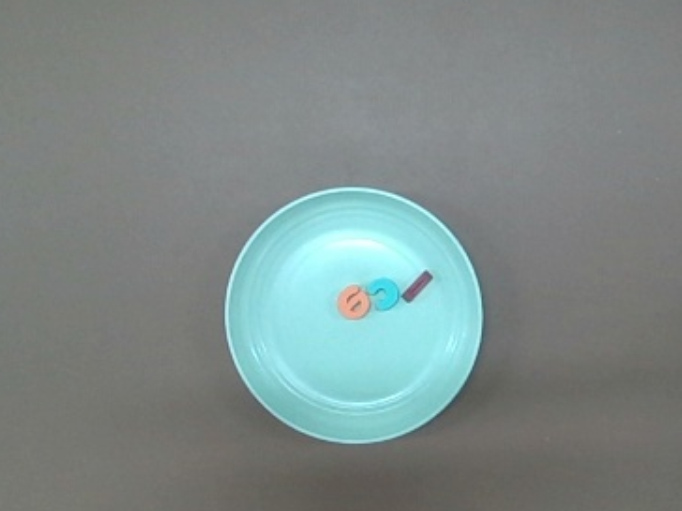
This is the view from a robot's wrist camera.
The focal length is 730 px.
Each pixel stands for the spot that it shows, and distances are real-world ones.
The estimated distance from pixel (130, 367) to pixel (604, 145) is four hundred seventeen millimetres.
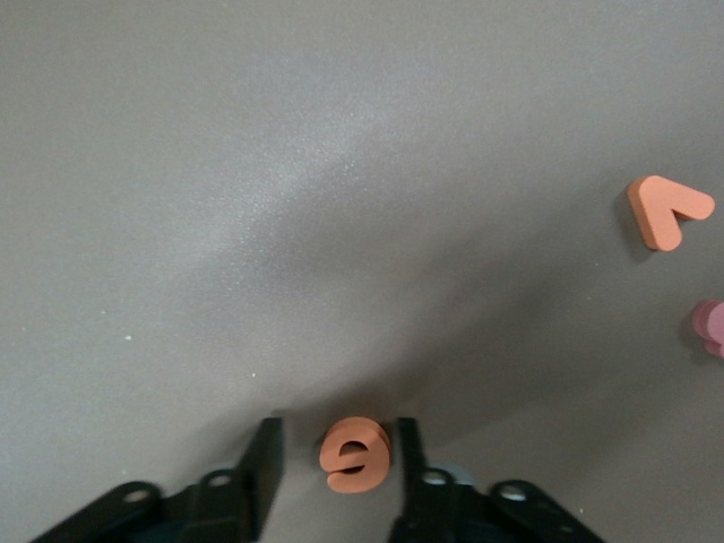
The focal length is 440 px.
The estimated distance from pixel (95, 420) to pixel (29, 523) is fifty millimetres.
